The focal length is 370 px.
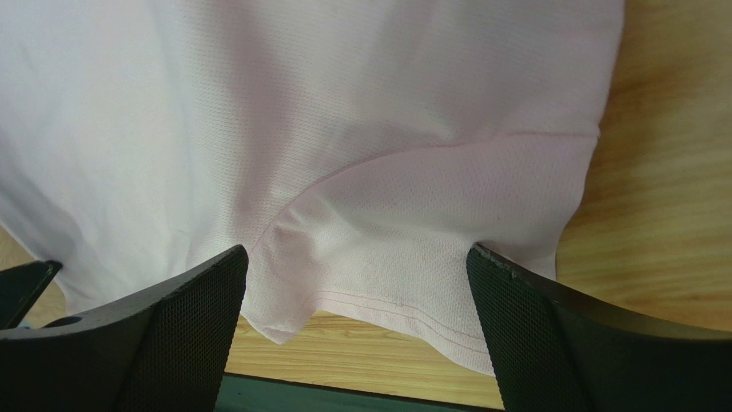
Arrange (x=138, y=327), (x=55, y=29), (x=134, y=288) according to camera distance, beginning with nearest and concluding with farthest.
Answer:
(x=138, y=327) → (x=55, y=29) → (x=134, y=288)

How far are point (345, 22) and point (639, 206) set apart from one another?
0.111 metres

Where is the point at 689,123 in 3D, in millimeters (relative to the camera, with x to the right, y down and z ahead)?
(88, -22, 98)

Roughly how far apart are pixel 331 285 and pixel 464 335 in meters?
0.070

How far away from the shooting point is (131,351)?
0.241 ft

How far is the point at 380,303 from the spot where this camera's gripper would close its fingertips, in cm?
4.6

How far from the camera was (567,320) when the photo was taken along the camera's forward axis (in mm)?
77

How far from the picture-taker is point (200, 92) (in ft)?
0.530

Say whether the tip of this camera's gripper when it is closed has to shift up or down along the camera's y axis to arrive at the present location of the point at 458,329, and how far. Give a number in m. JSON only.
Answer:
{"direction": "down", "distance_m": 0.038}

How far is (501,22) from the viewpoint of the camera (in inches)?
4.10

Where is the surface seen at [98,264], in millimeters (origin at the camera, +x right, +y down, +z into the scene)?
(-246, 56, 341)

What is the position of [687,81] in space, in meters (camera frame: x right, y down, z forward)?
(0.084, -0.032, 0.094)

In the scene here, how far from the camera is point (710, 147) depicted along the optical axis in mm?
99

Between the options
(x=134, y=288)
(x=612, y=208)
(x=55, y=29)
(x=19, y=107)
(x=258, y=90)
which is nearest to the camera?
(x=612, y=208)

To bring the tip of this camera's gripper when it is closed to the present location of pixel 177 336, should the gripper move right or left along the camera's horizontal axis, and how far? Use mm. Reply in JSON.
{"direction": "left", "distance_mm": 45}

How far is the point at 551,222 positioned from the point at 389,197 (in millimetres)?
58

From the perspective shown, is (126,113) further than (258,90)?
Yes

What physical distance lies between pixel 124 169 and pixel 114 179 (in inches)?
0.78

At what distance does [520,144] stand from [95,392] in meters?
0.124

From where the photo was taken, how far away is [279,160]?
16.8 cm

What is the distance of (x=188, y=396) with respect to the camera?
0.097 meters

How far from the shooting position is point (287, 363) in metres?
0.275

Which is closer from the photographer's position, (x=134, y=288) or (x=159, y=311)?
(x=159, y=311)

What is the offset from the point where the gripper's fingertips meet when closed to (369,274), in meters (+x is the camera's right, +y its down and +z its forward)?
(0.004, 0.016, 0.028)

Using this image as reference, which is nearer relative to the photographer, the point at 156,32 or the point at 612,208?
the point at 612,208

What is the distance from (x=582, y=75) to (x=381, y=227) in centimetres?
8.9

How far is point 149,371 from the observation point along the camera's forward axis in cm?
7.9
